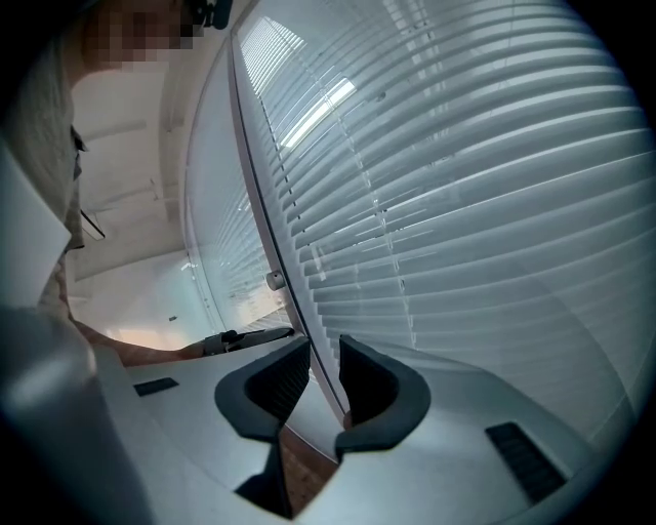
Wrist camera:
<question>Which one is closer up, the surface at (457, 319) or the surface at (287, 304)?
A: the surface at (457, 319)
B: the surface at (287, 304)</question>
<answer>A</answer>
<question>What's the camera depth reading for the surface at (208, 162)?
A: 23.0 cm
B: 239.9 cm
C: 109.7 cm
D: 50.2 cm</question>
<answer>D</answer>
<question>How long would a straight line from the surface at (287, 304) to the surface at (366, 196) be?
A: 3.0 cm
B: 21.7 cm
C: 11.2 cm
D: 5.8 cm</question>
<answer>B</answer>
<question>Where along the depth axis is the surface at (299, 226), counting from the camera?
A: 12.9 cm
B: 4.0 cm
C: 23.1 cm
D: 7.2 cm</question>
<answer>C</answer>
